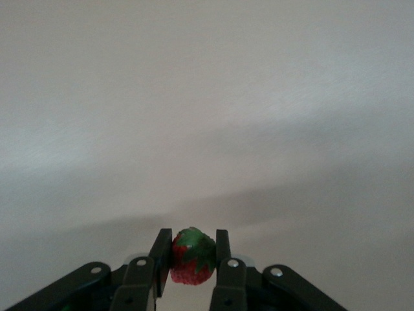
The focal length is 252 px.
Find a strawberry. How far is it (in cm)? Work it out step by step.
Location: (192, 264)
Edges: (190, 284), (197, 228)
Span in the image = sqrt((197 - 190)**2 + (284 - 228)**2) = 56 px
Actual span ~ 3.3 cm
Depth = focal length * actual span / span in the image = 252 * 3.3 / 56 = 14.8 cm
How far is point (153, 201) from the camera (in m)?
0.248
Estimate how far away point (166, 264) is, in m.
0.141
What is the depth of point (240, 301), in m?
0.086
